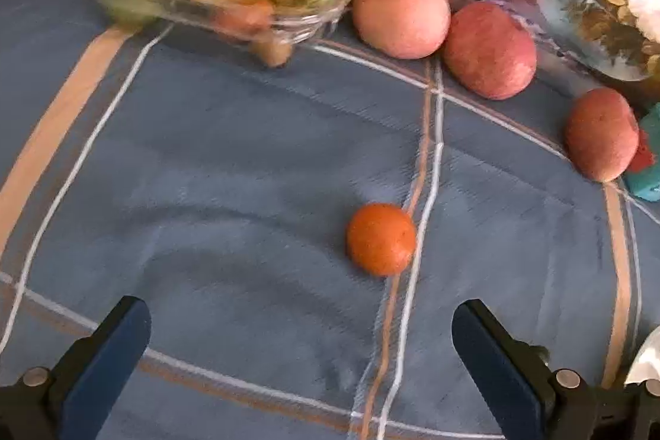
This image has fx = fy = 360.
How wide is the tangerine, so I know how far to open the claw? 3.6 cm
